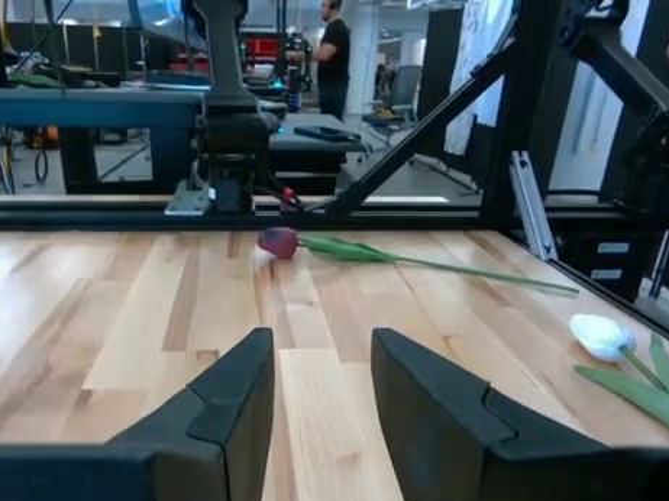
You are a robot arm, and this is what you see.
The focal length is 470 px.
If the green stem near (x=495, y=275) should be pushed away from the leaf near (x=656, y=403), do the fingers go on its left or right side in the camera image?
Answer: right
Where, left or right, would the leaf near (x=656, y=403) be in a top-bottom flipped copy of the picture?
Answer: right
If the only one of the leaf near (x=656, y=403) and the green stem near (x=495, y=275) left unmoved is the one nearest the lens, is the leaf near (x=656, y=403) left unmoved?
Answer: yes
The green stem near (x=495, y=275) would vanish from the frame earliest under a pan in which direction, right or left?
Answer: left
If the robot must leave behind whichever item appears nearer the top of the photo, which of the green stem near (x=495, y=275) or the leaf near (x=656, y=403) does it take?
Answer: the leaf
